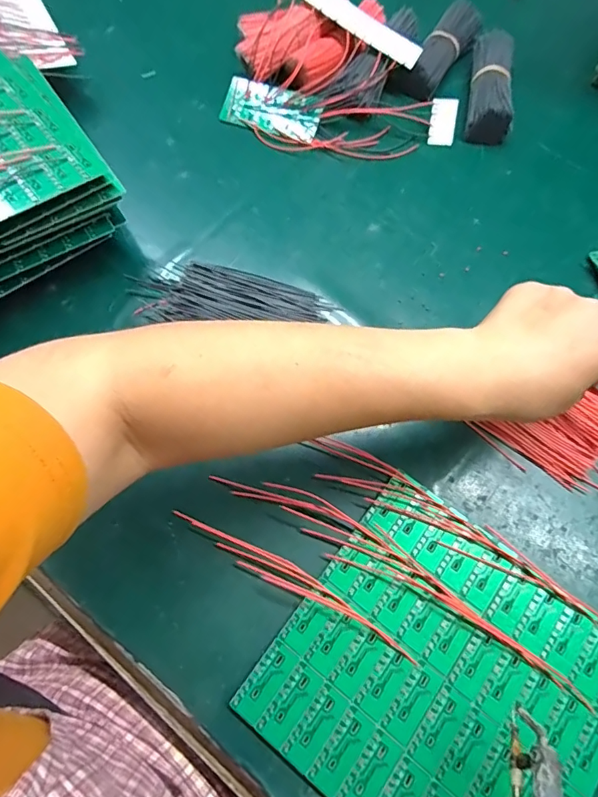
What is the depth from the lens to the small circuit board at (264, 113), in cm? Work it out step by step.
Opposite edges: (225, 97), (319, 123)
Physical span parallel to the image plane ≈ 9.8 cm
Span in the image = √((319 − 225)² + (123 − 97)²) = 98 px
Focal length ≈ 490 px
Depth = focal length × physical span ÷ span in the image = 490 × 9.8 ÷ 98 = 49.0 cm
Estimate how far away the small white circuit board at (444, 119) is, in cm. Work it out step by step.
Opposite edges: (446, 98), (439, 146)
Physical span parallel to the image plane ≈ 4.8 cm
Span in the image = √((446 − 439)² + (146 − 98)²) = 49 px
Depth = focal length × physical span ÷ span in the image = 490 × 4.8 ÷ 49 = 48.0 cm
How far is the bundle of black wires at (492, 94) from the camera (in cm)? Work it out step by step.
Opposite edges: (499, 29), (486, 145)
Physical span parallel to the image plane ≈ 11.8 cm
Span in the image = √((499 − 486)² + (145 − 29)²) = 117 px
Depth = focal length × physical span ÷ span in the image = 490 × 11.8 ÷ 117 = 49.4 cm
